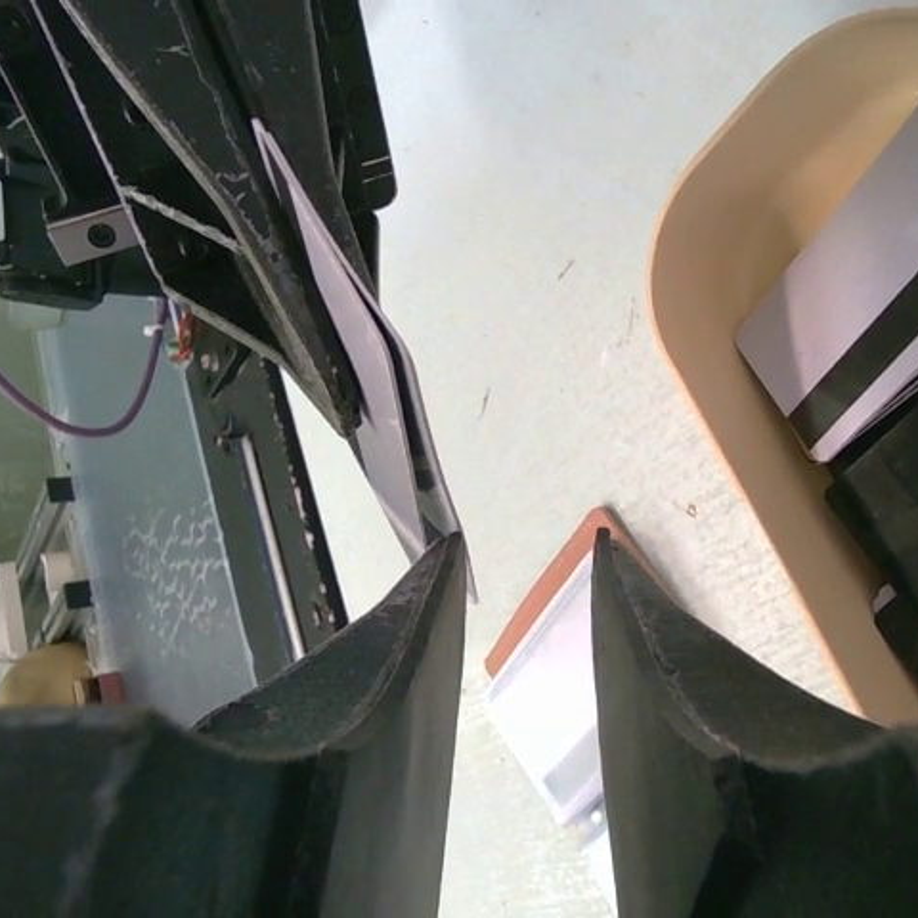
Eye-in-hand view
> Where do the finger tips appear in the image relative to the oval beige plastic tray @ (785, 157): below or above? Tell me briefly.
In the image, the finger tips are below the oval beige plastic tray @ (785, 157).
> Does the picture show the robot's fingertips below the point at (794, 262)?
Yes.
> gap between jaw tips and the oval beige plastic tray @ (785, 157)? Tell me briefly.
Around 5.6 inches to the oval beige plastic tray @ (785, 157).
